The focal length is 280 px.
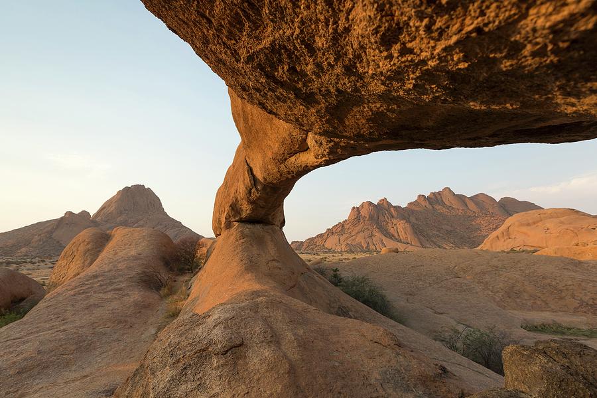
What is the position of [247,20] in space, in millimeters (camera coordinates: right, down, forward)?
(-435, -1513, 2346)

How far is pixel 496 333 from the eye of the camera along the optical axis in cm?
872

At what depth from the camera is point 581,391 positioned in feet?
7.02

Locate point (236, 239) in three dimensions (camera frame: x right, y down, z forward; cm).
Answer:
(-178, 115, 795)

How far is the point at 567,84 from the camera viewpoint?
1593 mm

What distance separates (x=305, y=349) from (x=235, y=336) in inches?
32.5

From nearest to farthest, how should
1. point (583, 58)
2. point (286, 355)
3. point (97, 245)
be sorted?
point (583, 58) → point (286, 355) → point (97, 245)

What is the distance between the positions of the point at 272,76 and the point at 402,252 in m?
20.3

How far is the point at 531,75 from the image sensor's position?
5.39 ft

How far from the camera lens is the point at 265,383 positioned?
8.79ft

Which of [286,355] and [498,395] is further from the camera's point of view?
[286,355]

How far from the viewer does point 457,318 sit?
10.3 meters

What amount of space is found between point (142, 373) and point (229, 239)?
16.5 ft

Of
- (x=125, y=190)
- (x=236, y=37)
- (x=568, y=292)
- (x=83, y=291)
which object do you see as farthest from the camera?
(x=125, y=190)

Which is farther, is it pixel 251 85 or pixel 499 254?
pixel 499 254

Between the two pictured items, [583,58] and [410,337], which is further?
[410,337]

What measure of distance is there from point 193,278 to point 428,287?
11.2 meters

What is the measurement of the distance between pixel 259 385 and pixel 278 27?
3.22 m

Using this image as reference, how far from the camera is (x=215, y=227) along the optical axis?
9859mm

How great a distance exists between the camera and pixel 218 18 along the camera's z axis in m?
2.47

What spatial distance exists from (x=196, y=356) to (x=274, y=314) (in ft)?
3.73

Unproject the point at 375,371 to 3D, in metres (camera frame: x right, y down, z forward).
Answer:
(0.86, 1.92, 3.08)

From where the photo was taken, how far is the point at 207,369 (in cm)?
282
